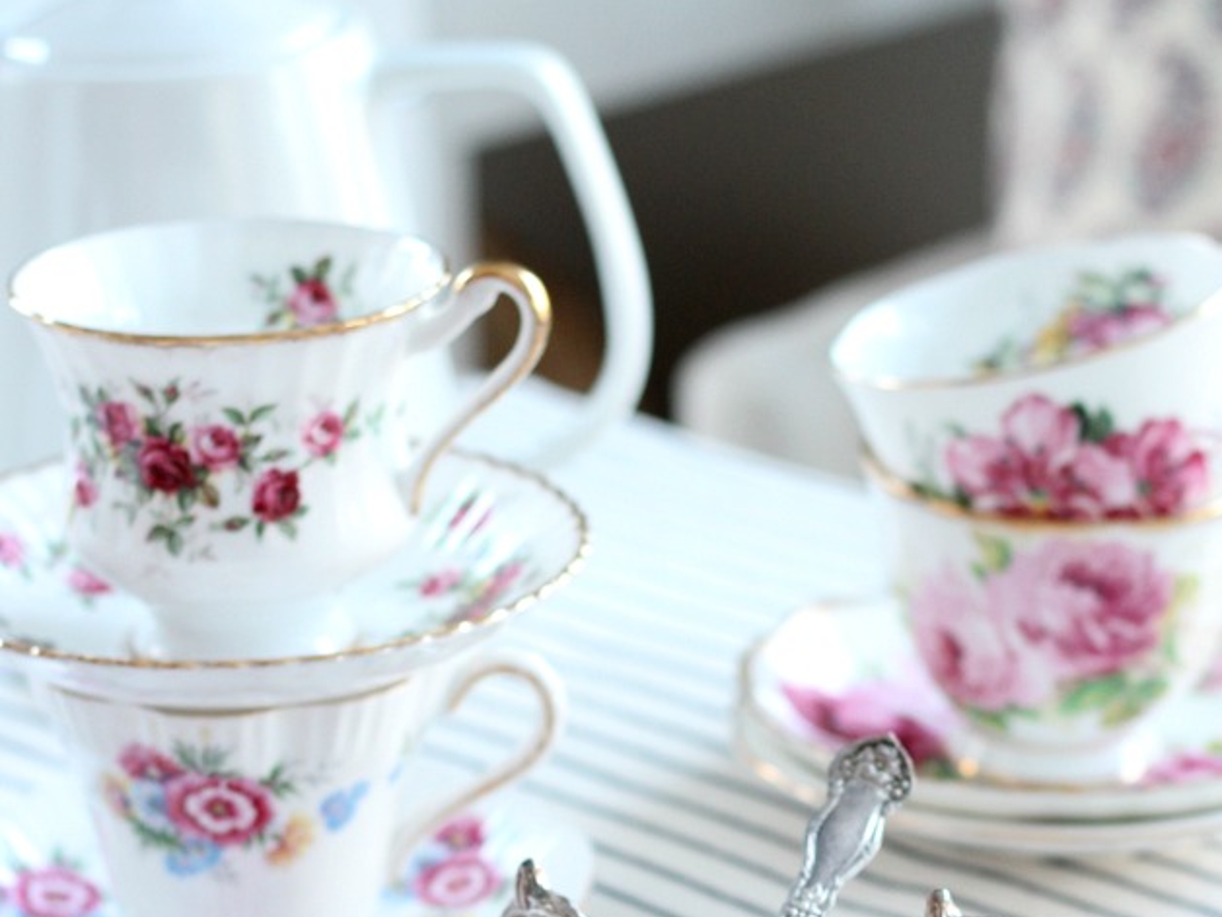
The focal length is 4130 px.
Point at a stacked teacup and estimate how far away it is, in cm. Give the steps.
Location: (1092, 477)
Edge pixels: (995, 779), (1172, 234)
Size in the image = sqrt((1172 - 995)^2 + (779 - 234)^2) = 573 px
Physical size: about 12.2 cm
Depth = focal length * physical size / size in the image = 4130 * 12.2 / 573 = 87.9 cm
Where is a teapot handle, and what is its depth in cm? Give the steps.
Location: (588, 191)
Edge pixels: (489, 41), (637, 402)
Size in the image = sqrt((637 - 489)^2 + (402 - 41)^2) = 390 px
Physical size: about 9.1 cm
Depth = focal length * physical size / size in the image = 4130 * 9.1 / 390 = 96.4 cm
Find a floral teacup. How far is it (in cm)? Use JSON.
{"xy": [1086, 374], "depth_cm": 86.5}
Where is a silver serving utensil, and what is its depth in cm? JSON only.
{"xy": [818, 888], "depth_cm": 73.8}
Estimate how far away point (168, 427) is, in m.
0.75
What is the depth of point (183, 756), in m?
0.78
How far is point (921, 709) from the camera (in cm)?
91.8
